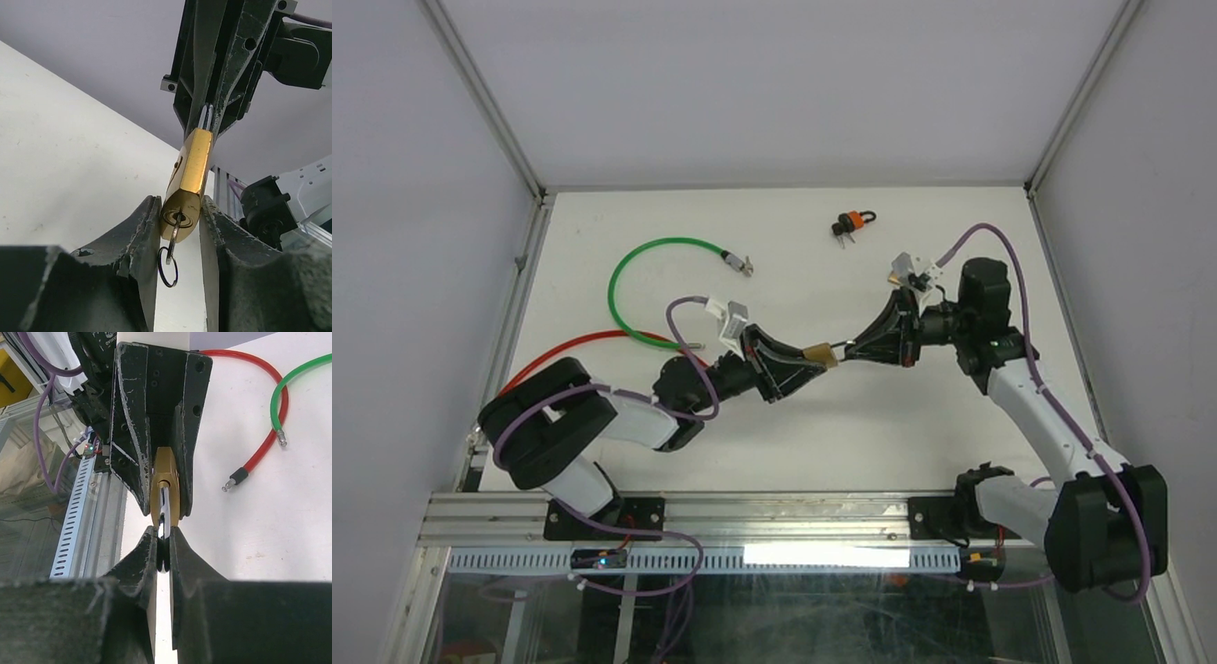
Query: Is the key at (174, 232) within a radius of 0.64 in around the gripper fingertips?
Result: no
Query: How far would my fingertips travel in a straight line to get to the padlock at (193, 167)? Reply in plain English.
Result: I'd put it at 1.5 in.
